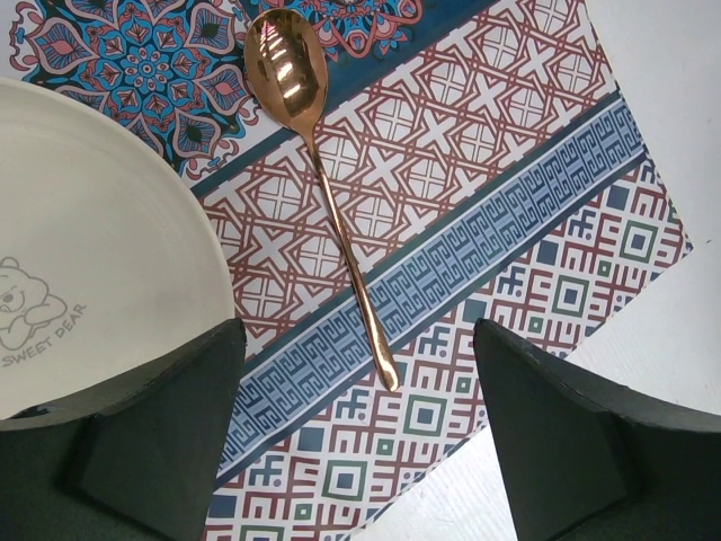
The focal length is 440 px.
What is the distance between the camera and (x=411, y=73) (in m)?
0.244

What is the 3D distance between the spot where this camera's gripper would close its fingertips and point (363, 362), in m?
0.119

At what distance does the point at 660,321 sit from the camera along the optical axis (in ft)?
1.041

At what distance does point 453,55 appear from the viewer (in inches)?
9.77

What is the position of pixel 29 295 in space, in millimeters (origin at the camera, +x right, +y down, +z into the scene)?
(-160, 9, 210)

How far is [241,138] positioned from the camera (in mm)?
229

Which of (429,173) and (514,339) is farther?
(429,173)

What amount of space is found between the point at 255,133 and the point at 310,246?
0.066 metres

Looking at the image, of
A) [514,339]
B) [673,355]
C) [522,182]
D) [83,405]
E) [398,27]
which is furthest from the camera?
[673,355]

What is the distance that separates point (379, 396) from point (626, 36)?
0.273 metres

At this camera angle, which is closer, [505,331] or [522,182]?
[505,331]

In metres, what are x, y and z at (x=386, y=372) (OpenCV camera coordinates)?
(0.014, 0.057, 0.266)

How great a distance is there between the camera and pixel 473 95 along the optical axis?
0.256 meters

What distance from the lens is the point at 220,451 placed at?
12.5 cm

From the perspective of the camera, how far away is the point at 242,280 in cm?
23.9

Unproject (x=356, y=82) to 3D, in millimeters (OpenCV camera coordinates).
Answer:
(-4, -105, 239)

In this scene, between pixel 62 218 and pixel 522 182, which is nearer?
pixel 62 218

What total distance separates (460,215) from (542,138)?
0.233 feet

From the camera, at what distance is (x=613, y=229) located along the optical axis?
11.65 inches

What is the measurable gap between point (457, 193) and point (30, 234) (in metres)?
0.223

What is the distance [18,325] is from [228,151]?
13.2cm

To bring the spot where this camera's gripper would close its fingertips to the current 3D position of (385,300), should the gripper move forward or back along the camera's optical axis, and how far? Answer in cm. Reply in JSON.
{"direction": "forward", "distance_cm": 11.2}

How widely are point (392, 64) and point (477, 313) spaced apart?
154mm

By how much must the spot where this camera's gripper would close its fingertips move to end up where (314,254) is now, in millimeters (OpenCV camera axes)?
(-25, -30, 98)

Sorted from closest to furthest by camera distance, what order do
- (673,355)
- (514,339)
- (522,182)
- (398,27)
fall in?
1. (514,339)
2. (398,27)
3. (522,182)
4. (673,355)

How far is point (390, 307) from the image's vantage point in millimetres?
263

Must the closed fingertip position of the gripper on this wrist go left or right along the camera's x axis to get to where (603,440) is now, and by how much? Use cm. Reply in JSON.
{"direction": "right", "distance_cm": 4.0}
